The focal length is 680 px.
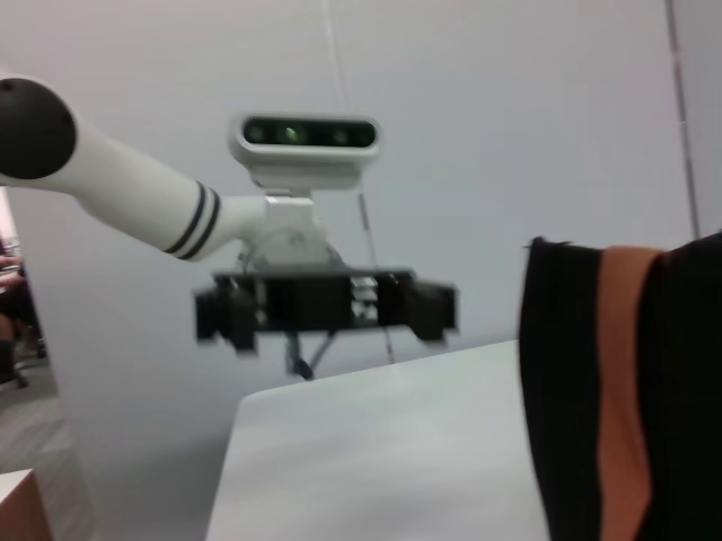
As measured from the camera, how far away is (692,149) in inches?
33.31

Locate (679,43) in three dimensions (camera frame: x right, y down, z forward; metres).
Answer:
(0.373, -0.275, 0.826)

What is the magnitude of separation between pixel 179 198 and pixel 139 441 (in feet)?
1.428

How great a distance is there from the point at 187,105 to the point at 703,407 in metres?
0.656

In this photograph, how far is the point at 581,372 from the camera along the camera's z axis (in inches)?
9.96

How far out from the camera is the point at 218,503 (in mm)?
553

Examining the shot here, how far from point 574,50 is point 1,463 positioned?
247.8 cm

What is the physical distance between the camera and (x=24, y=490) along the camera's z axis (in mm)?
1197

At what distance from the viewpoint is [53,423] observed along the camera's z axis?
283.0 cm

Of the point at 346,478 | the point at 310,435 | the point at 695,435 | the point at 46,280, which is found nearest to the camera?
the point at 695,435

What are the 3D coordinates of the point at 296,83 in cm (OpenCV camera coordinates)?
(-8.2, -21.2, 77.2)

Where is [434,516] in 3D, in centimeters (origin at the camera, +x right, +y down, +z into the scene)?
(4.6, 16.8, 47.2)

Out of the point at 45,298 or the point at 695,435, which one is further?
the point at 45,298

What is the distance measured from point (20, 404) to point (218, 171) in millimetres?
2904

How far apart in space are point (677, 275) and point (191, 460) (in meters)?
0.713

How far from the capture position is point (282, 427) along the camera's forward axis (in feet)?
2.239

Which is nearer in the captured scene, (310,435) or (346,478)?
(346,478)

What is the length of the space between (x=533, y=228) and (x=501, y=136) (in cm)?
11.9

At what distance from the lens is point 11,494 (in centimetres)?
116.2

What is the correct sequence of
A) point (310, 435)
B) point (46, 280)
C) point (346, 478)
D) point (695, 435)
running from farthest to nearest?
point (46, 280) → point (310, 435) → point (346, 478) → point (695, 435)

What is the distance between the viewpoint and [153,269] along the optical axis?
0.786 m

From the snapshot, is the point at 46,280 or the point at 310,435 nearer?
the point at 310,435

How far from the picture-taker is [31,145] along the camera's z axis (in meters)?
0.391
